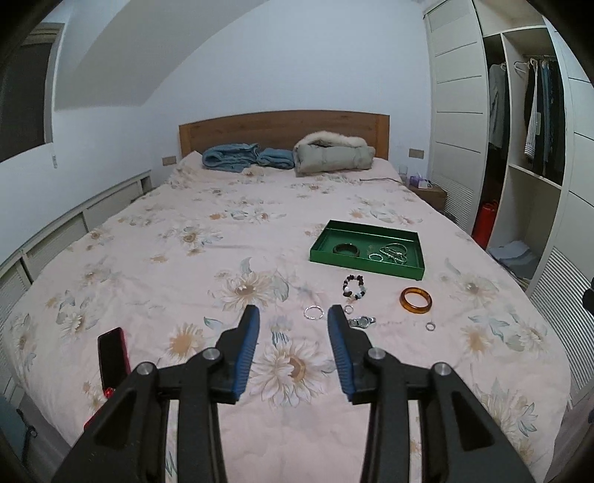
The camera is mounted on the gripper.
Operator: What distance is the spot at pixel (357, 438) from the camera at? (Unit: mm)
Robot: Around 220mm.
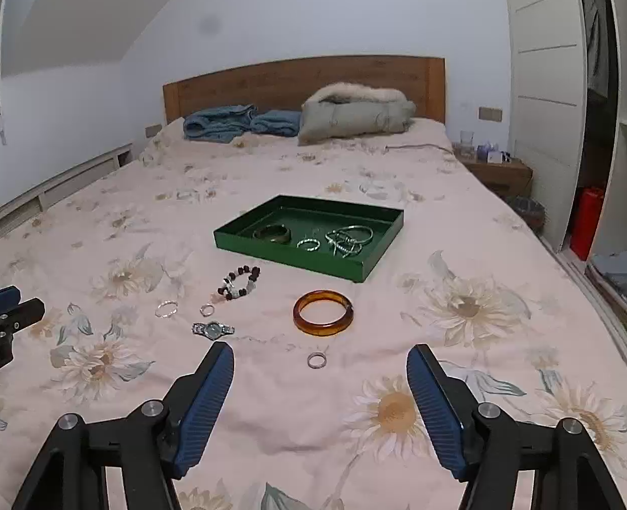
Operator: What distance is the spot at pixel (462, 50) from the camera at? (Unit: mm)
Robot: Around 1427mm.
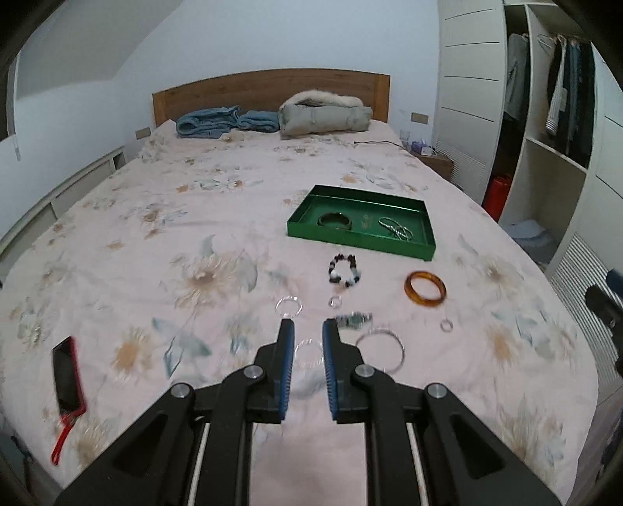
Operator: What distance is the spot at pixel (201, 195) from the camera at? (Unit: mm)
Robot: Around 661mm.
